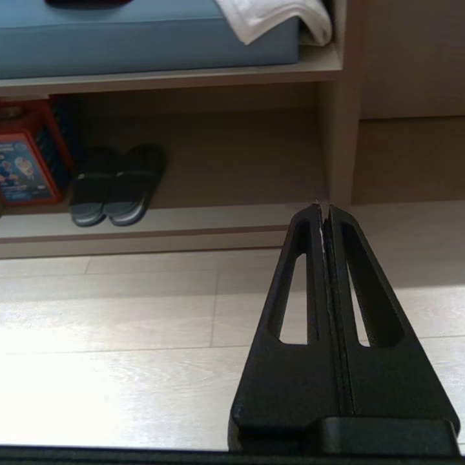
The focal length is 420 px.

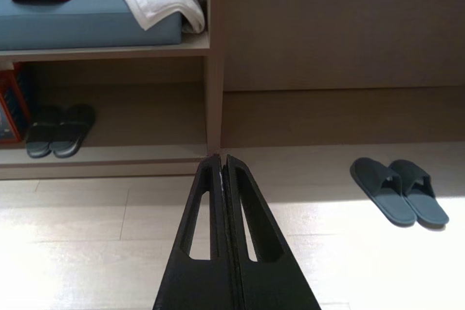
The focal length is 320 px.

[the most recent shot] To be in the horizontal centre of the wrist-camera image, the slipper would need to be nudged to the left.
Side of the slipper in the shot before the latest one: left.
